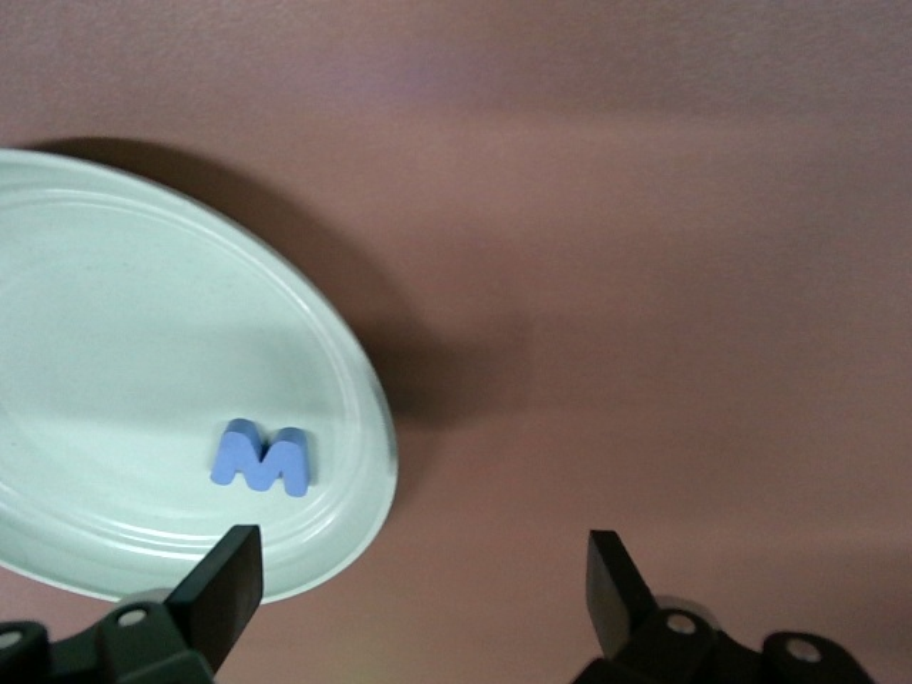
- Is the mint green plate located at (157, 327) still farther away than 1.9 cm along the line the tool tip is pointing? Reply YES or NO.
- YES
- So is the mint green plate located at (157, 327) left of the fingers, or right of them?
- Left
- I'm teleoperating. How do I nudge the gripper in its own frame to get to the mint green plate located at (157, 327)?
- Left 9.6 cm, up 6.7 cm and forward 3.5 cm
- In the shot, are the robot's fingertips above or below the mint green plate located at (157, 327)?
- Below
